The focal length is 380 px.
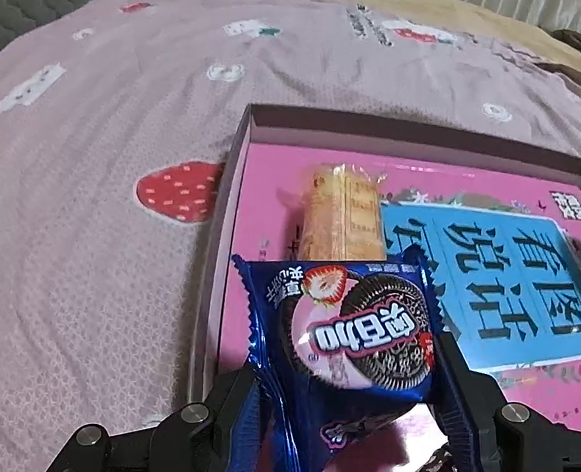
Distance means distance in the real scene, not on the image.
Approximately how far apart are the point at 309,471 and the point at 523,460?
0.060 meters

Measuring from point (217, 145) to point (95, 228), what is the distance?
10.2 centimetres

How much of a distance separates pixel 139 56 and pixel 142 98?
101mm

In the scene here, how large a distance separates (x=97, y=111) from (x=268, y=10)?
35.1 cm

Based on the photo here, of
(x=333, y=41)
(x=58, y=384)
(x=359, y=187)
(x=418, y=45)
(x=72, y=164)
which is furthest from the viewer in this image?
(x=418, y=45)

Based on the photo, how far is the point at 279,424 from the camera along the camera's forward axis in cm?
9.4

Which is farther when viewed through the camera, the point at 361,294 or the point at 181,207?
the point at 181,207

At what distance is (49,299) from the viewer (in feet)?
0.511

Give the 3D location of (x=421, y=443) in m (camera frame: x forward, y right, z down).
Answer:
(0.127, 0.049, 0.083)

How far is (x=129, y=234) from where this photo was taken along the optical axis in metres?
0.193

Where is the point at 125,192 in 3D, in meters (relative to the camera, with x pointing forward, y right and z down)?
(0.213, -0.101, -0.026)

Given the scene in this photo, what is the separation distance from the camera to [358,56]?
381 mm

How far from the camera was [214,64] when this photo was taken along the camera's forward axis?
0.335m

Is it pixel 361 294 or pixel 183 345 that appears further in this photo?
pixel 183 345

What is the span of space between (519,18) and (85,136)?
9.479 ft

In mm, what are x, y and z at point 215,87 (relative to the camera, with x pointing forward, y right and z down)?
(304, -68, -126)

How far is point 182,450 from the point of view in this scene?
66 mm

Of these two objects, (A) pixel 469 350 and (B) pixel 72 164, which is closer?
(A) pixel 469 350

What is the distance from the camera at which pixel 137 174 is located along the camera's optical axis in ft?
0.740

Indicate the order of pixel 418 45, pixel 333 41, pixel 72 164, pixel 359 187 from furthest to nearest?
pixel 418 45 → pixel 333 41 → pixel 72 164 → pixel 359 187

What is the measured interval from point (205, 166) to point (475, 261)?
17.7 centimetres

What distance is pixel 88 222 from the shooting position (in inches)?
7.60

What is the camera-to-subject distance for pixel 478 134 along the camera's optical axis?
0.251m
